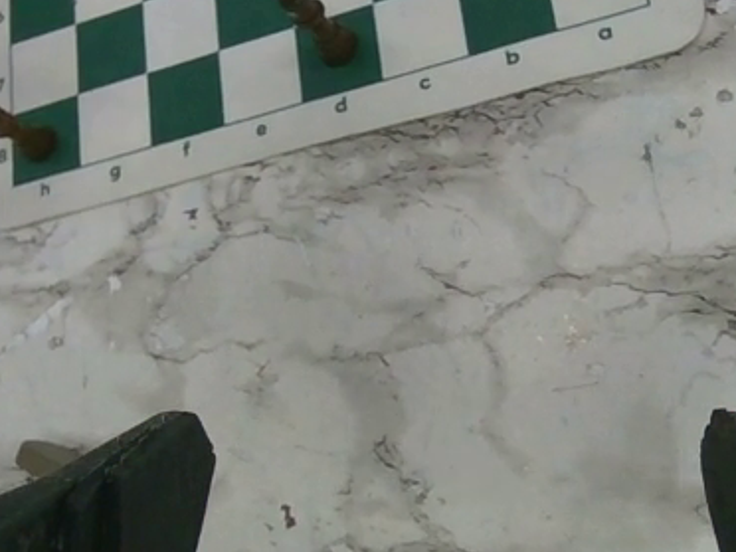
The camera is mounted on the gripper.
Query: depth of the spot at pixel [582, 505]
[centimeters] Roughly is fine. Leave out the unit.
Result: 30
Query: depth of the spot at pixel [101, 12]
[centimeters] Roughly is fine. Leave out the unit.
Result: 43
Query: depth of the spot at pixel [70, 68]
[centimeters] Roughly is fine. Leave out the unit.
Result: 43
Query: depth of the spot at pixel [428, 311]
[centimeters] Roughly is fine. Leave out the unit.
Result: 33
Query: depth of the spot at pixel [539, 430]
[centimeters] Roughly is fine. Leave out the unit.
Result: 31
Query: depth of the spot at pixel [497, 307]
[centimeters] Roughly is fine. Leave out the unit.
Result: 32
